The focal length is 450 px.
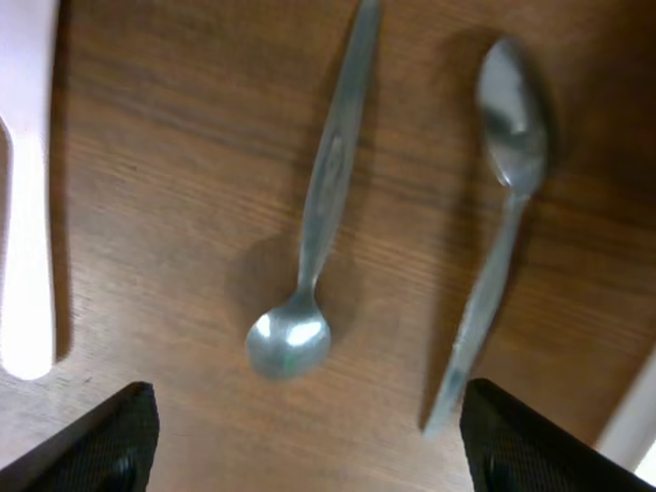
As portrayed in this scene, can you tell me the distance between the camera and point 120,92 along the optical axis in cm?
14.0

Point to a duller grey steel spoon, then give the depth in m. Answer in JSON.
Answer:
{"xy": [514, 130], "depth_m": 0.132}

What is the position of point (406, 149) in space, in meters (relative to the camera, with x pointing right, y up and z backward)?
(0.024, 0.030, -0.139)

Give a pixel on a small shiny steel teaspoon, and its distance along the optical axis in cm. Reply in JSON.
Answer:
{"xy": [320, 205], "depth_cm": 14.6}

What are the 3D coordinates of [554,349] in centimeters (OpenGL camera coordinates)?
(7.8, -3.5, -15.4)

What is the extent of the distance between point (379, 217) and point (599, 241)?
69 millimetres

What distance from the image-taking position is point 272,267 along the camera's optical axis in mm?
154

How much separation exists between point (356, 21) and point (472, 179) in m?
0.059

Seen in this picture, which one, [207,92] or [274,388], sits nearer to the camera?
[207,92]

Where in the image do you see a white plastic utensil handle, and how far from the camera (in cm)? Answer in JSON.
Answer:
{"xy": [25, 205], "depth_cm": 15.3}

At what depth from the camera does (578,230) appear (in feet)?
0.464

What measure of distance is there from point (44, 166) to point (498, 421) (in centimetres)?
15.6

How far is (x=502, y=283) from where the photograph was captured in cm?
14.9

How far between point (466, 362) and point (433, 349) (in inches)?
0.50

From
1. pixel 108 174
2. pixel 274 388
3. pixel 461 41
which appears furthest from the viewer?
pixel 274 388

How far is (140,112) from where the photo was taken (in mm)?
141

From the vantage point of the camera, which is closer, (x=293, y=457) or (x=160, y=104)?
(x=160, y=104)

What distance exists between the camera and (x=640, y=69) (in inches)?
4.99

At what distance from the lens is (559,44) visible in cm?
12.7

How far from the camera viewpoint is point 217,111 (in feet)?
0.458
